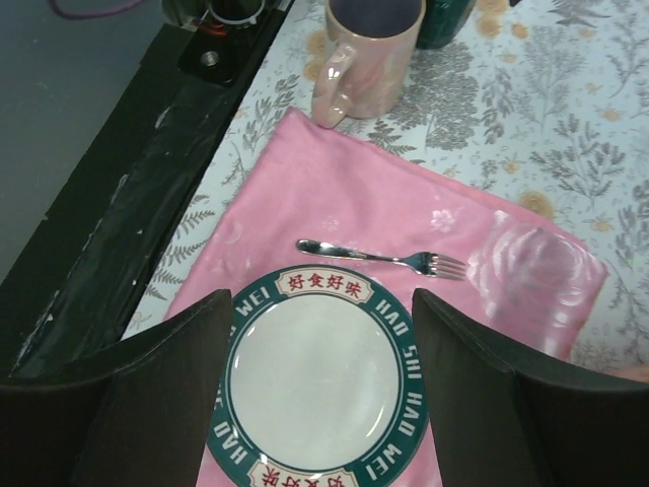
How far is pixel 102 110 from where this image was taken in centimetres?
43.8

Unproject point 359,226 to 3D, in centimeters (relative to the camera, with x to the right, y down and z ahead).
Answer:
(3.4, -2.1, 39.5)

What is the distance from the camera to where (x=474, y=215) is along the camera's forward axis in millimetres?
394

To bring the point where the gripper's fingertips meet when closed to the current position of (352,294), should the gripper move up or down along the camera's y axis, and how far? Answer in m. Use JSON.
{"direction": "down", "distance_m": 0.024}

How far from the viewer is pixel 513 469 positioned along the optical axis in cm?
7.2

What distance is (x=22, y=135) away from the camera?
1.404ft

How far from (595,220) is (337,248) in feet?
0.889

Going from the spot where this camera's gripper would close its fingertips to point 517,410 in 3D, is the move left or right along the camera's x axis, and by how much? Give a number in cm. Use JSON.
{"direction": "right", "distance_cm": 3.5}

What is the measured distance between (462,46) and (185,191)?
1.193 feet

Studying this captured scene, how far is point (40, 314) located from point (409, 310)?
0.346m

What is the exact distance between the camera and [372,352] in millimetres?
356

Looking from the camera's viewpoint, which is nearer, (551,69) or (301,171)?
(301,171)

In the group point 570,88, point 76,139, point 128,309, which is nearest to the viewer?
point 128,309

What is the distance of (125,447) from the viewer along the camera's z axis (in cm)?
7.1

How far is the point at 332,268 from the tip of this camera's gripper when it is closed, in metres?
0.214

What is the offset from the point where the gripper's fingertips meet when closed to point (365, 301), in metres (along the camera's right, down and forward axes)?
(0.038, 0.030, 0.215)

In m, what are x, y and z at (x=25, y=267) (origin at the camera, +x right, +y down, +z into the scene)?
(-0.291, 0.019, 0.384)

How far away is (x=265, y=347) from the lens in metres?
0.356

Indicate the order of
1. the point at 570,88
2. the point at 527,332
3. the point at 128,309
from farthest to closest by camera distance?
the point at 570,88 → the point at 128,309 → the point at 527,332

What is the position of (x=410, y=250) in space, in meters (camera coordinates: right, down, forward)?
(0.083, 0.002, 0.387)

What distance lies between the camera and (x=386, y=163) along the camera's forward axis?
1.319 feet

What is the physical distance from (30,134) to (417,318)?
0.477 m

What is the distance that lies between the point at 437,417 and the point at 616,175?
43.6 centimetres

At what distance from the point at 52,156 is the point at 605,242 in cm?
58.5

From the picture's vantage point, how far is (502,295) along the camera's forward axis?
0.378 metres

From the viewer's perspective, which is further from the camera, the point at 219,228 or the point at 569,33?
the point at 569,33

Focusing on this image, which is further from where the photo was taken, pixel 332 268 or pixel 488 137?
pixel 488 137
